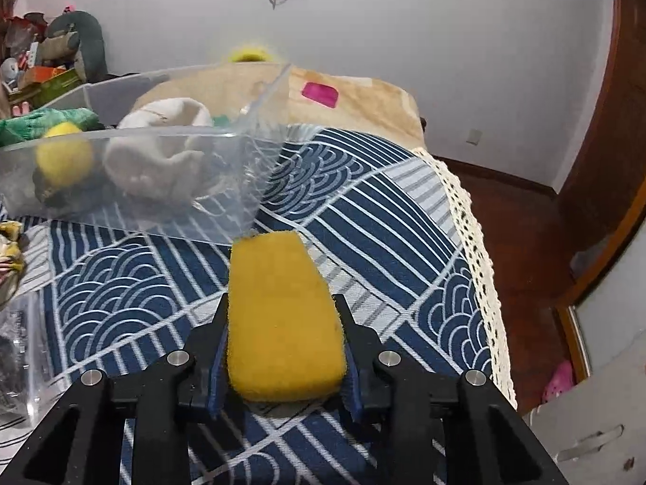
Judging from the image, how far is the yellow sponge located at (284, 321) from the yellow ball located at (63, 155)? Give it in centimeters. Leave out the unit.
15.6
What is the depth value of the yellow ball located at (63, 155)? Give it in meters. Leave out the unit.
0.135
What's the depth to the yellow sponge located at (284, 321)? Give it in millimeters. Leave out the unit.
92
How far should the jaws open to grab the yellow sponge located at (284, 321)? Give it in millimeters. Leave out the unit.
37
